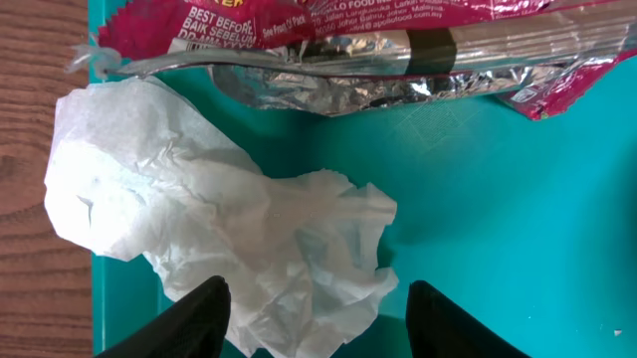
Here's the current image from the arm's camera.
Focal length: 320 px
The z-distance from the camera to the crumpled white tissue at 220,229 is 90 mm.
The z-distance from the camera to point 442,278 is 117 mm.
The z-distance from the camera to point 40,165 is 123 mm.
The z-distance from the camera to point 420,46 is 65 mm.
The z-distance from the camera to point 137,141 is 83 mm.
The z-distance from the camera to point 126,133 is 83 mm.
